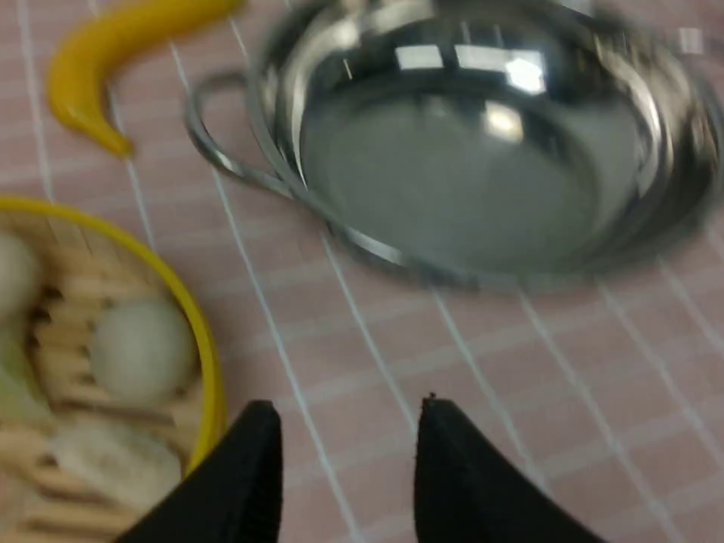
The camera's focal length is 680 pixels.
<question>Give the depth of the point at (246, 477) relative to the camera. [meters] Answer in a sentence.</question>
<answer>The estimated depth of the point at (246, 477) from the camera is 0.086 metres.</answer>
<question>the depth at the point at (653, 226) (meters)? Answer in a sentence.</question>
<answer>From the viewpoint of this photo, the point at (653, 226) is 0.358 metres away.</answer>
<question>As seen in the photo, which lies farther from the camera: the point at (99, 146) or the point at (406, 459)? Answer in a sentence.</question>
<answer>Checking the point at (99, 146) against the point at (406, 459), the farther from the camera turns out to be the point at (99, 146).</answer>
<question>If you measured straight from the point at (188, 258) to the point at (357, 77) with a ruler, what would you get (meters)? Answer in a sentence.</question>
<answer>The point at (188, 258) and the point at (357, 77) are 0.158 metres apart.</answer>
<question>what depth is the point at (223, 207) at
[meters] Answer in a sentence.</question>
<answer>The camera is separated from the point at (223, 207) by 0.401 metres.</answer>
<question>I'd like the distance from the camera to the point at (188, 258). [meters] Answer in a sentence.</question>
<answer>The camera is separated from the point at (188, 258) by 0.375 metres.</answer>
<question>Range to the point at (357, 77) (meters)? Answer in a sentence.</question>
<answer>Relative to the camera, the point at (357, 77) sits at a depth of 0.430 metres.</answer>
